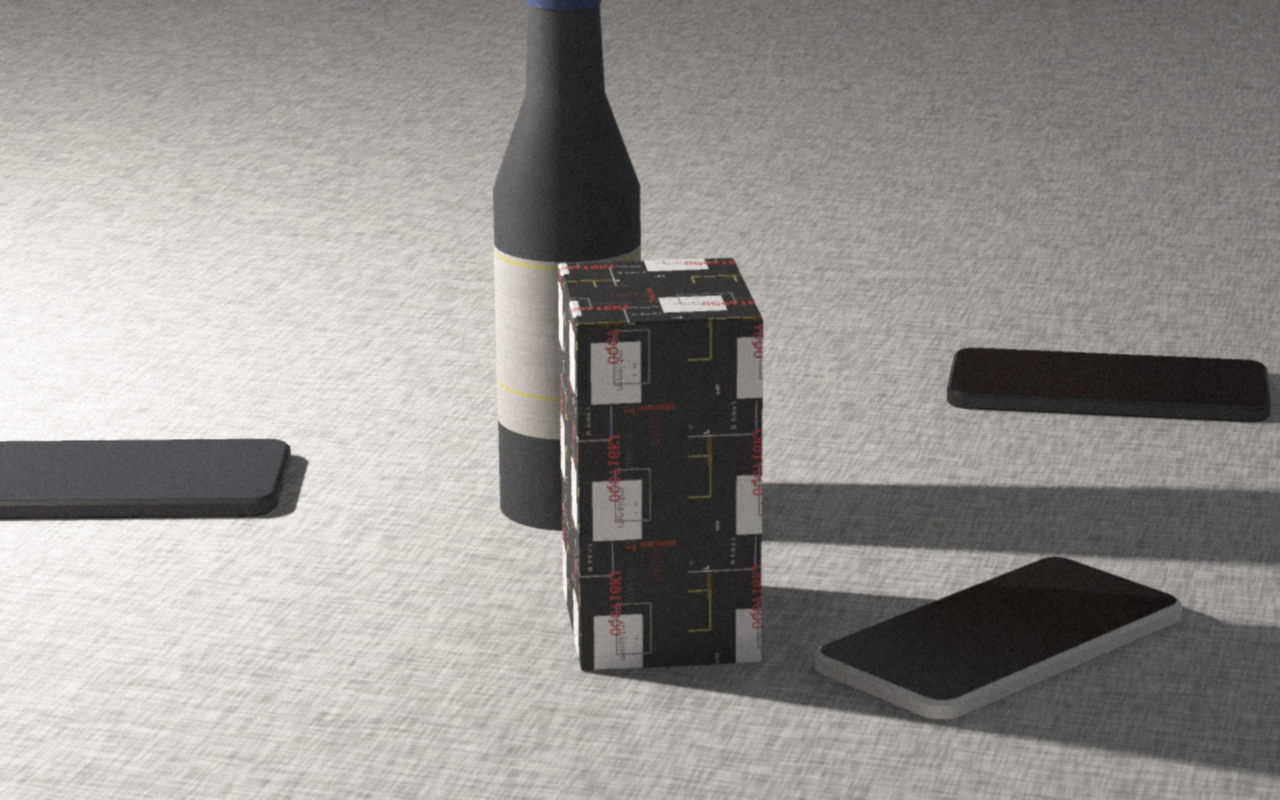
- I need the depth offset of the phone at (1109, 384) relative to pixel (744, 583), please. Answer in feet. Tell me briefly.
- 0.9 ft.
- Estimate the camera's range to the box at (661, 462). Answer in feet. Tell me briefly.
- Roughly 3.5 ft from the viewpoint.
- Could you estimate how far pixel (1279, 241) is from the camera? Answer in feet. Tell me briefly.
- Roughly 5.4 ft.
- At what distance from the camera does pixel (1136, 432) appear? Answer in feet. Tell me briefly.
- Roughly 4.4 ft.
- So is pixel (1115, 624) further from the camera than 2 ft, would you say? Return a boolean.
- true
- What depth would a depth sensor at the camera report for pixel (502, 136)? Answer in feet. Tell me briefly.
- Roughly 6.1 ft.
